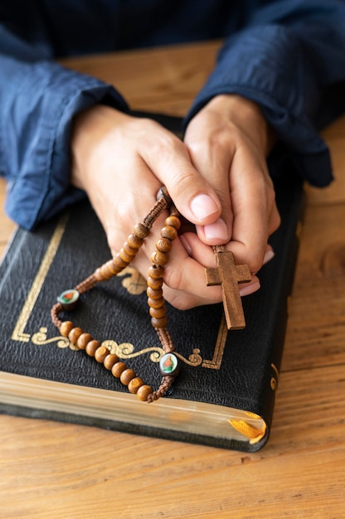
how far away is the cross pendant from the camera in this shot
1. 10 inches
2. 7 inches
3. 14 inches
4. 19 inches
4. 19 inches
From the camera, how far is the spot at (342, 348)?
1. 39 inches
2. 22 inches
2. 22 inches
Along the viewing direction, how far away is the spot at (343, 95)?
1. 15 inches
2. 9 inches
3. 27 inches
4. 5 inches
3. 27 inches
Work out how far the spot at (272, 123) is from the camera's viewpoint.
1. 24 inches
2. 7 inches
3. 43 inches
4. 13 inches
1. 24 inches
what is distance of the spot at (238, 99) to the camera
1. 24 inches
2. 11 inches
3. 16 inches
1. 24 inches
